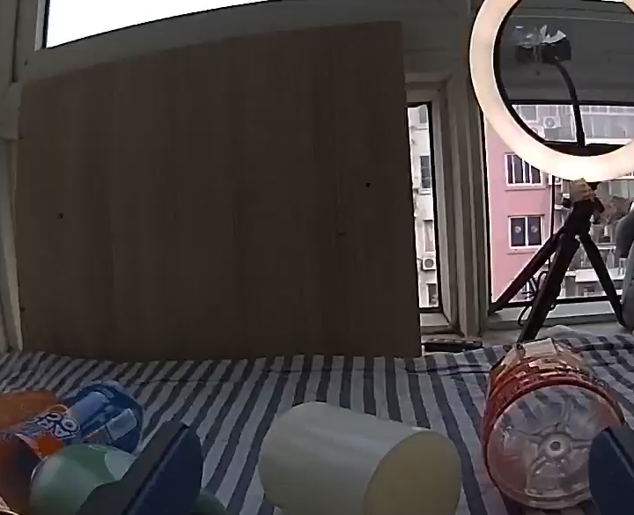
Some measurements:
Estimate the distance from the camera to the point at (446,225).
26.8in.

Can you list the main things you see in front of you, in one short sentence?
I see a white cylinder, a clear and red container, some colourful items on the left, a wooden board, and a lit ring light on a tripod.

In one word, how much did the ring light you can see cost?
Unknown

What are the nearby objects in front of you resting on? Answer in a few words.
A striped cloth

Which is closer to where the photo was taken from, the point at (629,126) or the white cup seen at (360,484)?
The white cup seen at (360,484).

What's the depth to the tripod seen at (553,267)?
22.5in.

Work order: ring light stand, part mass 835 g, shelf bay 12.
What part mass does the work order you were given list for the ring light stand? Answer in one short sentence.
The listed part mass is 835 g.

